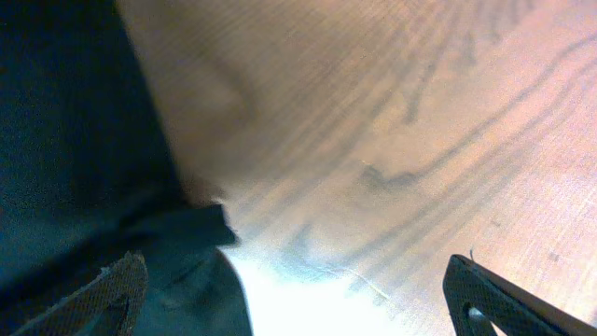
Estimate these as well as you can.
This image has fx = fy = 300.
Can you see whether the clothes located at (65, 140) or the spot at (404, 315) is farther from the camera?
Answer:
The spot at (404, 315), I'd say.
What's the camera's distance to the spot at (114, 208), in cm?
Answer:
Looks like 15.1 cm.
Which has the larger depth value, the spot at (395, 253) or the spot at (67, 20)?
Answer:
I think the spot at (395, 253).
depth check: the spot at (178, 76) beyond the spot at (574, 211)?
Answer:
Nope
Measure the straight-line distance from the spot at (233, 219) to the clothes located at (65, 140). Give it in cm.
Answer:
Straight line: 9.1 cm.
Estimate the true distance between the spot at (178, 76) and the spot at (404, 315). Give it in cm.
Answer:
I'd say 21.1 cm.
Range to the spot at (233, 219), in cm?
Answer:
That's 17.1 cm.
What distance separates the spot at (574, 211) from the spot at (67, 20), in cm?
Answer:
Looks like 40.2 cm.
